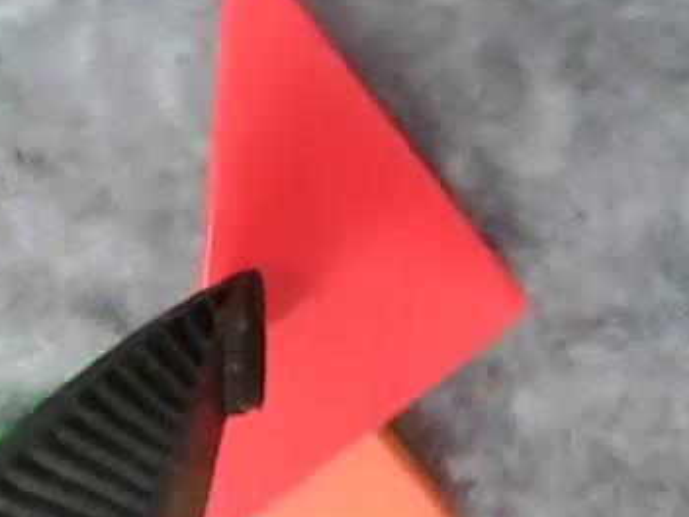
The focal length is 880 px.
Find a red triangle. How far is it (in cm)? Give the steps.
Location: (386, 290)
Opposite edges: (208, 242), (482, 244)
Size in the image = √((482 − 208)² + (244 − 242)²) = 274 px
True size ≈ 3.9 cm
Depth = focal length × true size ÷ size in the image = 880 × 3.9 ÷ 274 = 12.5 cm
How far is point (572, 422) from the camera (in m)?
0.143
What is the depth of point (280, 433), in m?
0.135
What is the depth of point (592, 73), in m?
0.118
